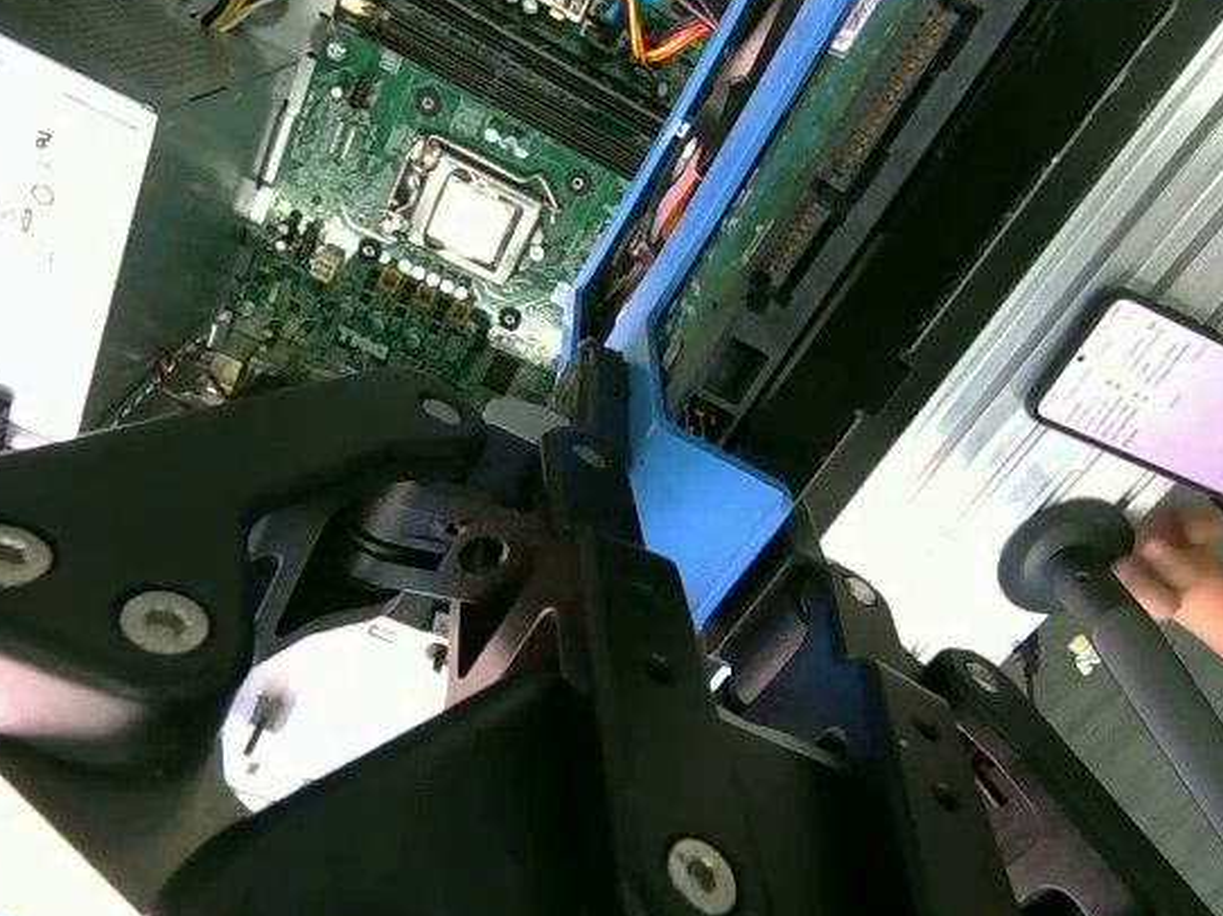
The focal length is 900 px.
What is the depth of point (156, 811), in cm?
6.4
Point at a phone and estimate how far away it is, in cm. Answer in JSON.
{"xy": [1151, 389], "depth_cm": 47.9}
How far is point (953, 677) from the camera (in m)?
0.12
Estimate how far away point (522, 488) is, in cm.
11.3
